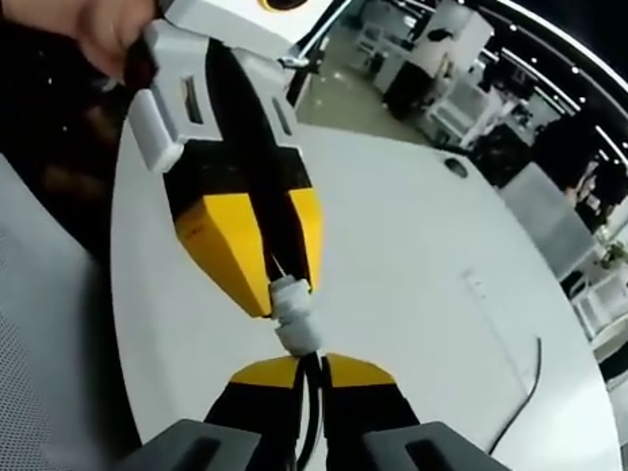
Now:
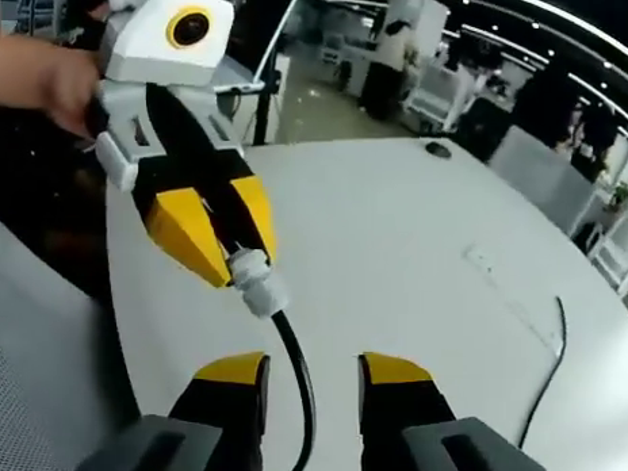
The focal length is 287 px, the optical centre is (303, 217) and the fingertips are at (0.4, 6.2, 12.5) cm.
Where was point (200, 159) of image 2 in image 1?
[259, 155]
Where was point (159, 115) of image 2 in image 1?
[218, 84]
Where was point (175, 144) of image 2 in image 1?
[233, 129]
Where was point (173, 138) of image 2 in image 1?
[232, 121]
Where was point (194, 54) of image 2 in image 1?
[281, 22]
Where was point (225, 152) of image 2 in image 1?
[286, 151]
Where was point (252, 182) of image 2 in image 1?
[310, 194]
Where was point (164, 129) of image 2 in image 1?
[222, 105]
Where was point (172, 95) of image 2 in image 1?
[236, 61]
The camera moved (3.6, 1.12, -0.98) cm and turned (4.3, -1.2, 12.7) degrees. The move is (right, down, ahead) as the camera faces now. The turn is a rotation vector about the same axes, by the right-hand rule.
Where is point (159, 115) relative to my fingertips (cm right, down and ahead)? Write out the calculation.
In image 1: (218, 84)
Lens distortion: too large to triangulate
Depth ~ 15.0 cm
Right of the camera ~ -8.7 cm
Down from the camera ~ -6.2 cm
Offset = (right, down, depth) - fingertips = (-8.7, -6.2, 15.0) - (0.4, 6.2, 12.5) = (-9.1, -12.4, 2.5) cm
Between the fingers? no
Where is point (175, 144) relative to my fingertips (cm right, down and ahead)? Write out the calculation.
In image 1: (233, 129)
Lens distortion: too large to triangulate
Depth ~ 14.8 cm
Right of the camera ~ -7.3 cm
Down from the camera ~ -4.2 cm
Offset = (right, down, depth) - fingertips = (-7.3, -4.2, 14.8) - (0.4, 6.2, 12.5) = (-7.7, -10.4, 2.3) cm
Between the fingers? no
